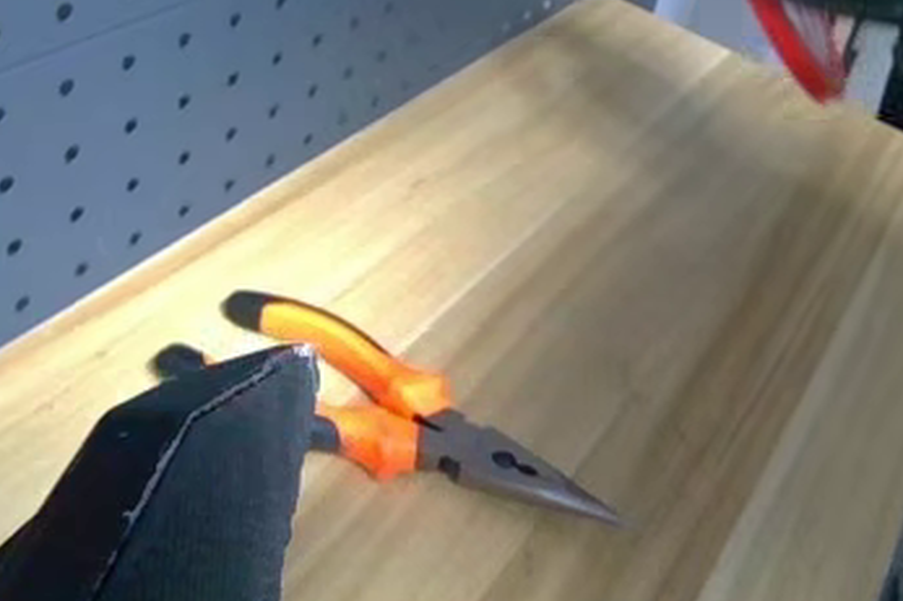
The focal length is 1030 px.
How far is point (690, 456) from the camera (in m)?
0.384
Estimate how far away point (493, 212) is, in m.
0.466
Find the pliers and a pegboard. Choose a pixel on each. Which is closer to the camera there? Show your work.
Pliers: pixel (409, 430), depth ~ 34.4 cm
Pegboard: pixel (58, 14), depth ~ 30.3 cm
Depths: 30.3 < 34.4
Closer: pegboard
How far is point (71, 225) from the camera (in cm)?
34.9
